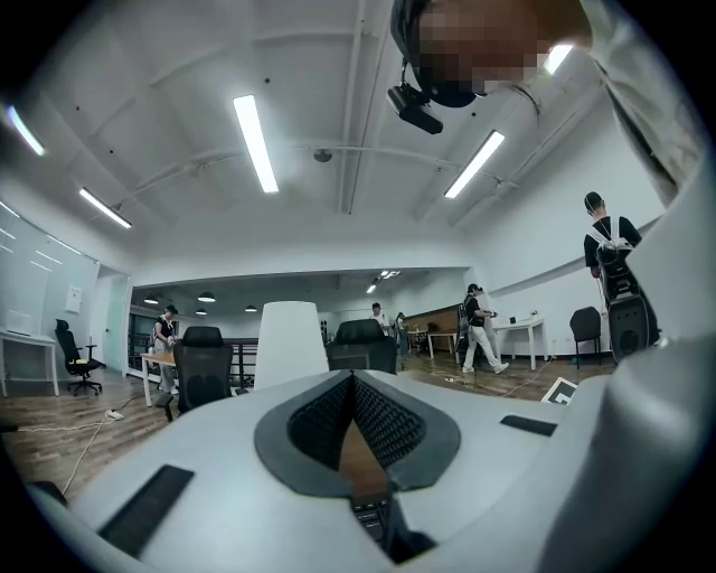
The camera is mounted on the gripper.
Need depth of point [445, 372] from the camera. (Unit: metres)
About 3.184 metres
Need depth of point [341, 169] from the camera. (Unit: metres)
About 2.380 metres
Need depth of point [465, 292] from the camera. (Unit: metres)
About 3.817 metres
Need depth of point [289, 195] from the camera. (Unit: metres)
About 3.018 metres
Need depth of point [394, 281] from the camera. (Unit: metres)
About 6.317 metres
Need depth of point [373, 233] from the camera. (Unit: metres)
About 3.429 metres
